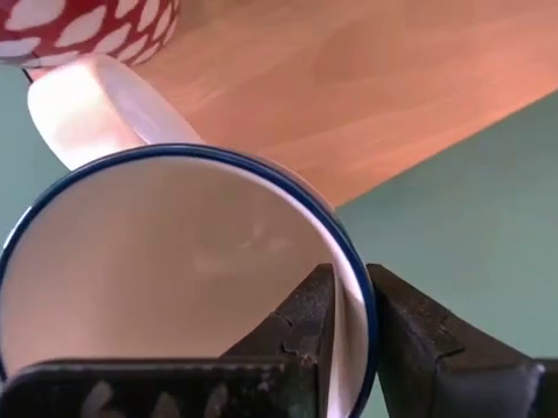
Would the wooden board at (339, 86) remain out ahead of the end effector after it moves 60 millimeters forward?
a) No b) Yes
b
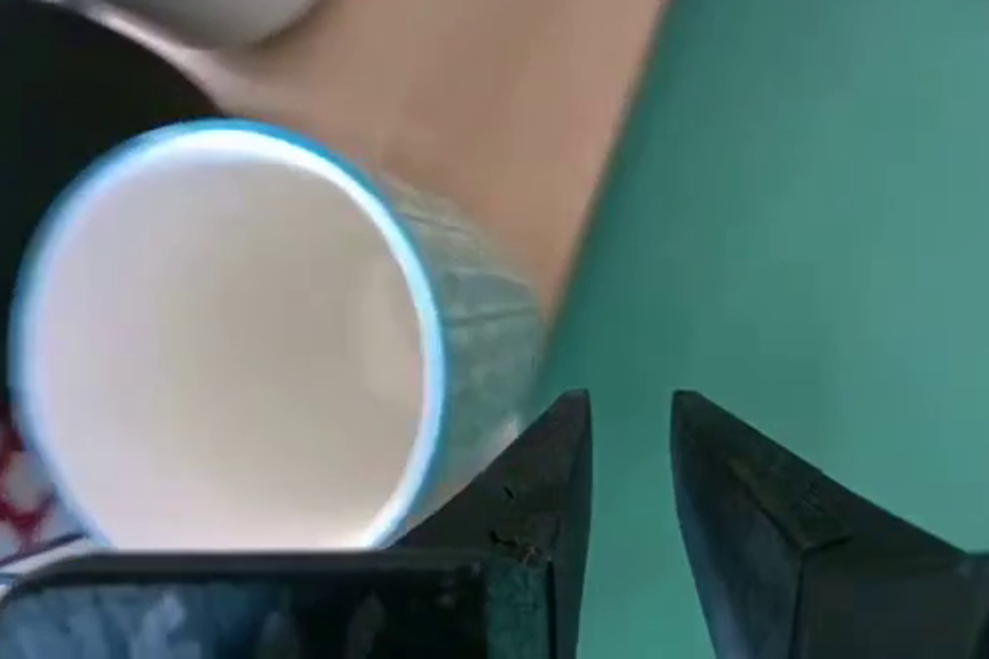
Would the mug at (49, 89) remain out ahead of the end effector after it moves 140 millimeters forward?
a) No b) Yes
a
